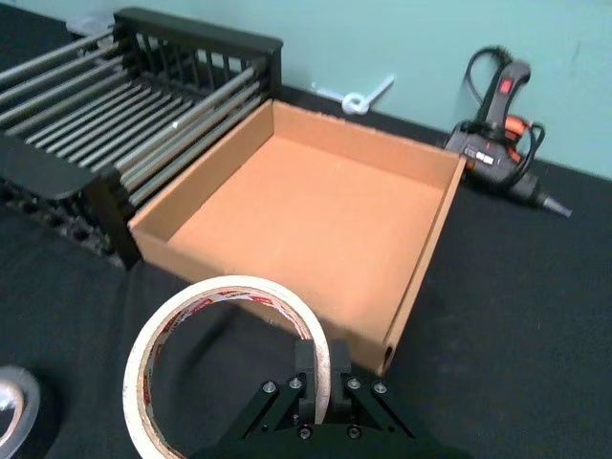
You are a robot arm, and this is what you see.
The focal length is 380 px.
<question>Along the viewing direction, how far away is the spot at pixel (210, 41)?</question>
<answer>Approximately 37.8 centimeters.</answer>
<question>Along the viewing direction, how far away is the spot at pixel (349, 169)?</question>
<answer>Approximately 36.9 centimeters.</answer>
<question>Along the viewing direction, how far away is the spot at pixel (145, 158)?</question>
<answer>Approximately 26.8 centimeters.</answer>
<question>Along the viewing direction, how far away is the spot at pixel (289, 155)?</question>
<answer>Approximately 38.3 centimeters.</answer>
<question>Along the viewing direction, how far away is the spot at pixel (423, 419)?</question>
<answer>Approximately 21.6 centimeters.</answer>
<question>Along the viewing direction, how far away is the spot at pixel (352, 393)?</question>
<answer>Approximately 14.9 centimeters.</answer>
